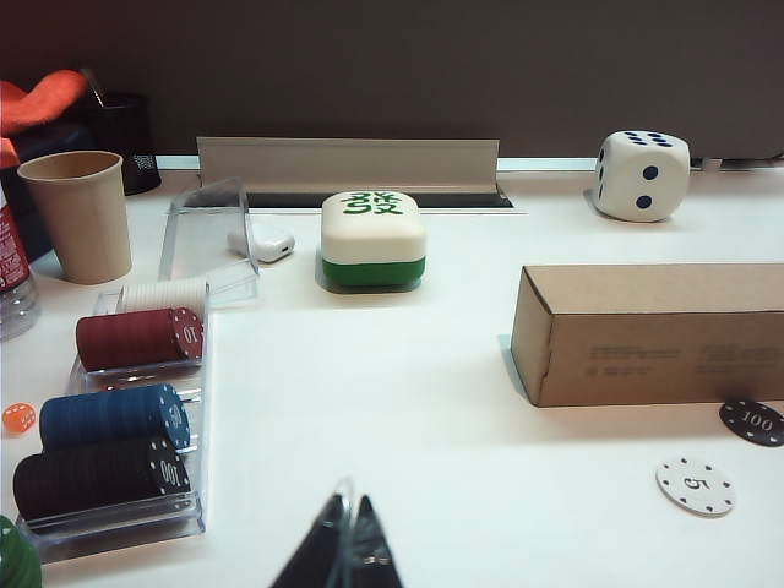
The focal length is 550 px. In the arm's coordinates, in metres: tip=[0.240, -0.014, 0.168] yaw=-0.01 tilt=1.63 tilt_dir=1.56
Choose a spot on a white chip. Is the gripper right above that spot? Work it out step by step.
White chip: pixel (690, 483)
Where the gripper would land: below the picture
Error right in the picture: about 0.156 m
Error up in the picture: about 0.154 m
Picture right, in the arm's axes = (cos(yaw), sin(yaw)) = (cos(-0.01), sin(-0.01)) = (1.000, -0.010)
Picture up, in the arm's axes = (-sin(yaw), cos(yaw)) = (0.010, 1.000)
Move = error right * picture right + error up * picture up = 0.156 * (1.000, -0.010) + 0.154 * (0.010, 1.000) = (0.158, 0.152) m
Goal = tip + move = (0.240, -0.014) + (0.158, 0.152) = (0.398, 0.138) m
Distance to move = sqrt(0.158^2 + 0.152^2) = 0.219 m
Lined up (within 0.02 m)? 0.219 >= 0.02, so no
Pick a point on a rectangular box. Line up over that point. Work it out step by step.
Rectangular box: pixel (687, 331)
Where the gripper would land: below the picture
Error right in the picture: about 0.172 m
Error up in the picture: about 0.217 m
Picture right, in the arm's axes = (cos(yaw), sin(yaw)) = (cos(-0.01), sin(-0.01)) = (1.000, -0.010)
Picture up, in the arm's axes = (-sin(yaw), cos(yaw)) = (0.010, 1.000)
Move = error right * picture right + error up * picture up = 0.172 * (1.000, -0.010) + 0.217 * (0.010, 1.000) = (0.174, 0.215) m
Goal = tip + move = (0.240, -0.014) + (0.174, 0.215) = (0.414, 0.201) m
Distance to move = sqrt(0.174^2 + 0.215^2) = 0.277 m
Lined up before moving (within 0.02 m)? 0.277 >= 0.02, so no
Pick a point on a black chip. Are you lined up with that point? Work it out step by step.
Black chip: pixel (750, 419)
Where the gripper would land: below the picture
Error right in the picture: about 0.215 m
Error up in the picture: about 0.204 m
Picture right, in the arm's axes = (cos(yaw), sin(yaw)) = (cos(-0.01), sin(-0.01)) = (1.000, -0.010)
Picture up, in the arm's axes = (-sin(yaw), cos(yaw)) = (0.010, 1.000)
Move = error right * picture right + error up * picture up = 0.215 * (1.000, -0.010) + 0.204 * (0.010, 1.000) = (0.217, 0.202) m
Goal = tip + move = (0.240, -0.014) + (0.217, 0.202) = (0.457, 0.188) m
Distance to move = sqrt(0.217^2 + 0.202^2) = 0.296 m
Lined up (within 0.02 m)? 0.296 >= 0.02, so no
